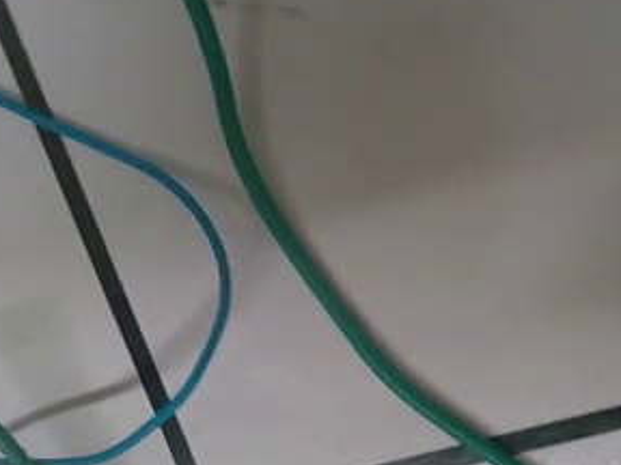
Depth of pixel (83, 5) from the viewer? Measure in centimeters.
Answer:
I'd estimate 13.7 cm.
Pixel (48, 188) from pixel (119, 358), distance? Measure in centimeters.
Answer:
Close to 3.2 cm.
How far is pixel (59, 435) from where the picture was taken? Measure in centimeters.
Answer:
15.2 cm.
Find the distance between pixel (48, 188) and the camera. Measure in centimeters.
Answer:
Depth: 14.3 cm.
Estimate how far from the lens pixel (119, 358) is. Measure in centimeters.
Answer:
About 14.7 cm.
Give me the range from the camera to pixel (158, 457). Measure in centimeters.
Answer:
Approximately 14.8 cm.
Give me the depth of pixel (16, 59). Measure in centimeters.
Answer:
I'd say 14.1 cm.
